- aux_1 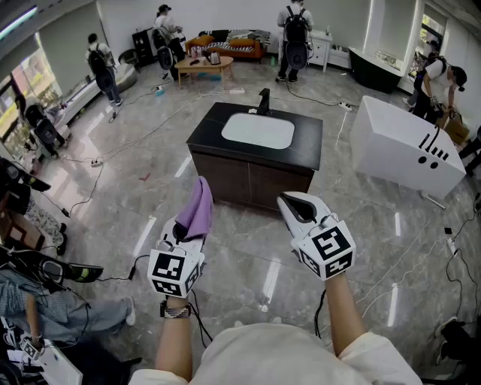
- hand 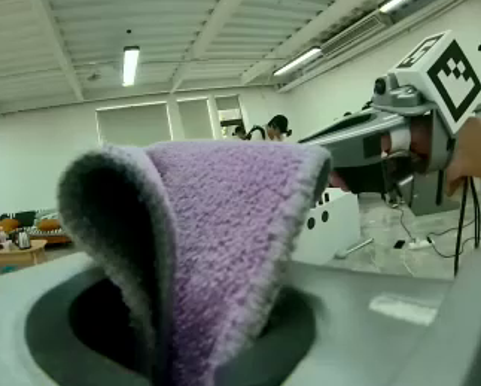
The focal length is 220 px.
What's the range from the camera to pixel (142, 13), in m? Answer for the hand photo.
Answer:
about 1.78 metres
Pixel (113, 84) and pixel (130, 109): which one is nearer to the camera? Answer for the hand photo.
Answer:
pixel (113, 84)
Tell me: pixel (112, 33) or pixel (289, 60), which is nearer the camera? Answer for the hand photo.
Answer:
pixel (112, 33)
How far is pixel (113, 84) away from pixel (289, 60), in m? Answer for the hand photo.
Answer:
about 3.54 metres
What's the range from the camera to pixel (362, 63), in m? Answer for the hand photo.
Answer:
about 3.93 metres
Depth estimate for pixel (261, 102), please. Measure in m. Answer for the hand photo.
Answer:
about 5.36 metres
